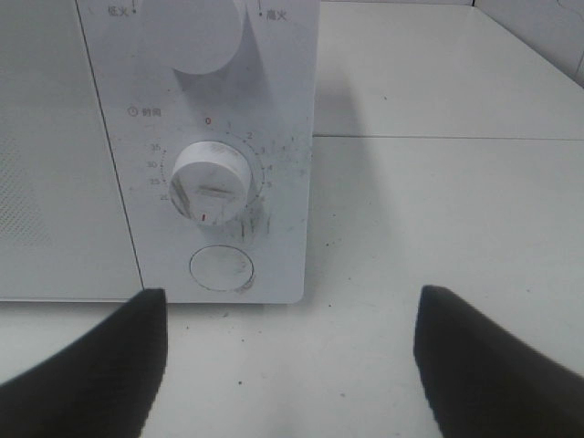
The timer knob seen at (x=213, y=182) sits 10.1 cm from the gripper's fingertips.
The side of the gripper that the round button seen at (x=220, y=269) is on is the left.
Along the tool axis, the round button seen at (x=220, y=269) sits beyond the tool tip by 12.6 cm.
